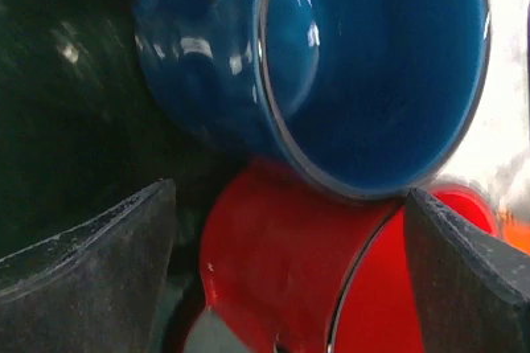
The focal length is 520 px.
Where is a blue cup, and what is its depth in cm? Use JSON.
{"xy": [315, 24], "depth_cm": 21.1}
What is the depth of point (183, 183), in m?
0.201
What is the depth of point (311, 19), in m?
0.210
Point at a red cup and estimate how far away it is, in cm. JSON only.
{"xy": [303, 270], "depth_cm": 15.2}
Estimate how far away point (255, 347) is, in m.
0.173
